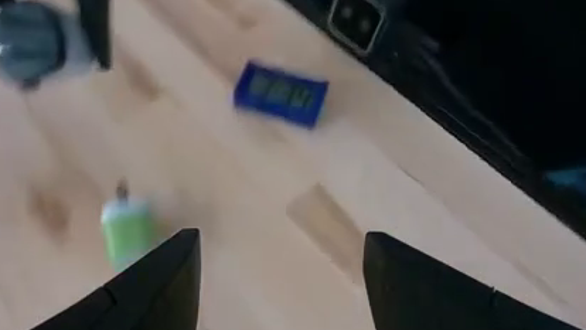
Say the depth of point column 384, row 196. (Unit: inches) 12 inches
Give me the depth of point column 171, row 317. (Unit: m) 0.08 meters
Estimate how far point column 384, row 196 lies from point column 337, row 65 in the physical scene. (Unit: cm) 12 centimeters
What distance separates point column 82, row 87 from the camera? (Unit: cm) 33 centimeters
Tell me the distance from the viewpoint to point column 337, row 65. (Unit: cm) 37 centimeters
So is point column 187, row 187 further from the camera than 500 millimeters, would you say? no
